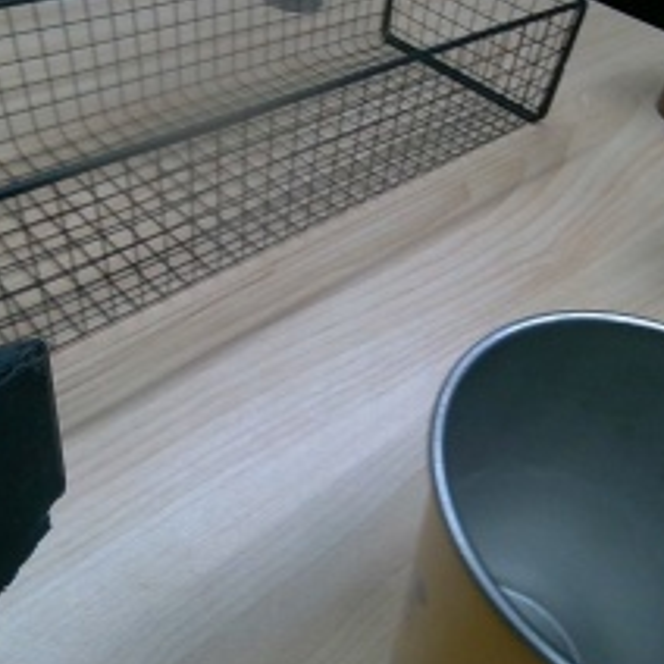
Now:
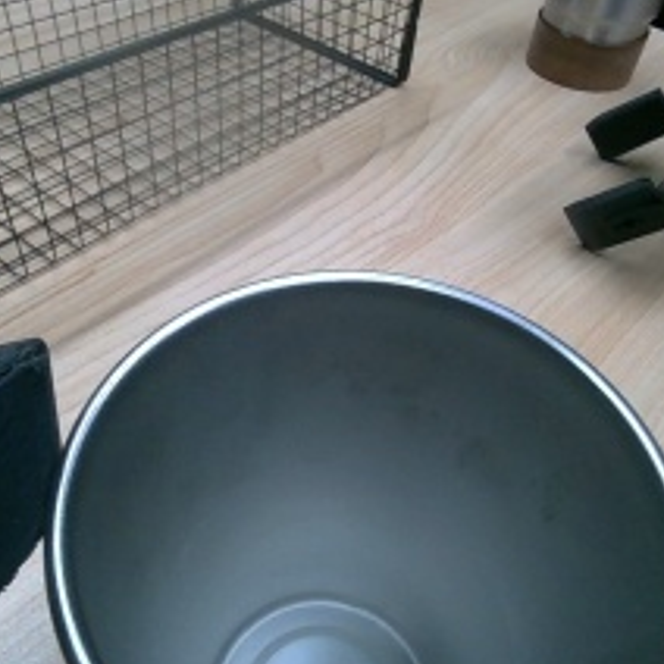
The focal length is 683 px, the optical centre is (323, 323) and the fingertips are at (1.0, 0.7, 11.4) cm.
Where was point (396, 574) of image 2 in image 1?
[571, 568]
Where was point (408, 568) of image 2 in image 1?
[588, 564]
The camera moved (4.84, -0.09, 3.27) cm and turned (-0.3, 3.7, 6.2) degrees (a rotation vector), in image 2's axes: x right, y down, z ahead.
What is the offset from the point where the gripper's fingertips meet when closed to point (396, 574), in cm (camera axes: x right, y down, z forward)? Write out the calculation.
Match in image 1: (571, 568)
Lens distortion: small
Without the rotation = (571, 568) rotated by (0.3, -3.7, -6.2) degrees = (546, 533)
Shift in x = 546 - 396 = 150 px
Pixels from centre = 546 - 323 = 223 px
Depth = (focal length * move right - pixels from centre * move ahead) / shift = (683 * 4.84 - 223 * 3.27) / 150 = (3305.72 - 729.21) / 150 = 2576.51 / 150 = 17.2 cm
Right of the camera = (x - centre x) * depth / focal length = (396 - 323) * 17.2 / 683 = 1.8 cm
Down from the camera = (y - centre y) * depth / focal length = (574 - 323) * 17.2 / 683 = 6.3 cm
From the fingertips = (right, down, depth) - fingertips = (1.8, 6.3, 17.2) - (1.0, 0.7, 11.4) = (0.8, 5.6, 5.8) cm
Between the fingers? no
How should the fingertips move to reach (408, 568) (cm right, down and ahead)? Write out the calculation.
Match in image 1: (588, 564)
Lens distortion: small
Without the rotation = (588, 564) rotated by (0.3, -3.7, -6.2) degrees = (562, 527)
Shift in x = 562 - 408 = 154 px
Pixels from centre = 562 - 323 = 239 px
Depth = (focal length * move right - pixels from centre * move ahead) / shift = (683 * 4.84 - 239 * 3.27) / 154 = (3305.72 - 781.53) / 154 = 2524.19 / 154 = 16.4 cm
Right of the camera = (x - centre x) * depth / focal length = (408 - 323) * 16.4 / 683 = 2.0 cm
Down from the camera = (y - centre y) * depth / focal length = (568 - 323) * 16.4 / 683 = 5.9 cm
From the fingertips = (right, down, depth) - fingertips = (2.0, 5.9, 16.4) - (1.0, 0.7, 11.4) = (1.0, 5.2, 5.0) cm
Between the fingers? no
